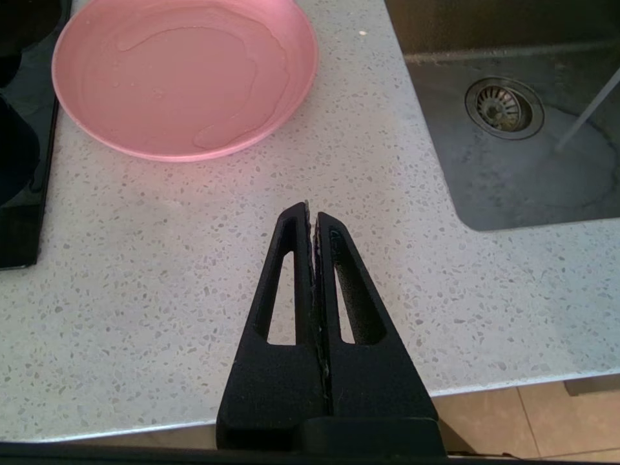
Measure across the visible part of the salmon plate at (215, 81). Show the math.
True size ≈ 19.6 cm
Edge pixels: (52, 81), (313, 81)
Size in the image = 313 − 52 = 261 px
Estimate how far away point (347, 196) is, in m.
0.309
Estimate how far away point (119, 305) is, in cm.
27.1
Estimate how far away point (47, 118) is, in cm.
33.1
